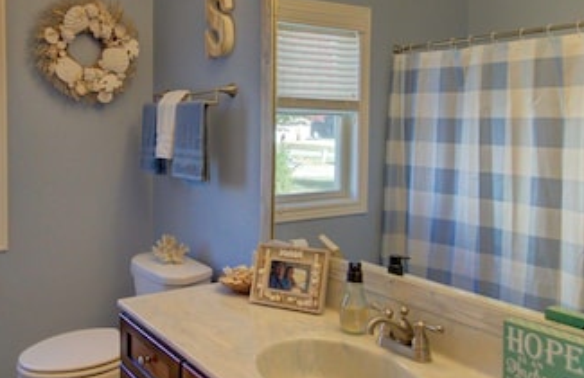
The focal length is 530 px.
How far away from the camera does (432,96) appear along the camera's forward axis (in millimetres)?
1432

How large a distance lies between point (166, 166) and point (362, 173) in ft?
3.71

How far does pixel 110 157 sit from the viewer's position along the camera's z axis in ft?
8.63

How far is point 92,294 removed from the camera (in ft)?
8.68

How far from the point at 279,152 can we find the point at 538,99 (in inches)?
34.9

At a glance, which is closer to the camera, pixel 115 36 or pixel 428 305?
pixel 428 305

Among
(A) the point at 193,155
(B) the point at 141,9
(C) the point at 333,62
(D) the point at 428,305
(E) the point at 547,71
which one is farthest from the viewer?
(B) the point at 141,9

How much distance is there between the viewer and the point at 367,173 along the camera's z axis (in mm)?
1608

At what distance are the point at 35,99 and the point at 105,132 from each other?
0.38m

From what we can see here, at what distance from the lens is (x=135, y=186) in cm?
274

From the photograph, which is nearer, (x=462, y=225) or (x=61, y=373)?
(x=462, y=225)

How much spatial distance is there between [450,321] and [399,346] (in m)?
0.14

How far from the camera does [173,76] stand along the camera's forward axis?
8.27 feet

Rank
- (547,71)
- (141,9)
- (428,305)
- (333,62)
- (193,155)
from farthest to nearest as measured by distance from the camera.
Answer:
(141,9)
(193,155)
(333,62)
(428,305)
(547,71)

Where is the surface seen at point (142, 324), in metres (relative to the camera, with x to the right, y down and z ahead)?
(-0.46, 0.41, 1.59)

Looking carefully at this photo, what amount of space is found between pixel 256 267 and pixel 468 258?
0.70 metres

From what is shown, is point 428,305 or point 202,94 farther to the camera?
point 202,94

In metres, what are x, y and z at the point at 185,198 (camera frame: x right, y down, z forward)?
(-0.51, 0.04, 2.48)

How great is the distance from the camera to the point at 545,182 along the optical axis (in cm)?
122

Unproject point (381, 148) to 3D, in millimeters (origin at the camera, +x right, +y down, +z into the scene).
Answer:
(250, -121, 1563)

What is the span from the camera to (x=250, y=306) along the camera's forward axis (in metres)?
1.73

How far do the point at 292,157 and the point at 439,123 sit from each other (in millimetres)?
574

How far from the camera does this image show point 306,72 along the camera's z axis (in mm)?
1784
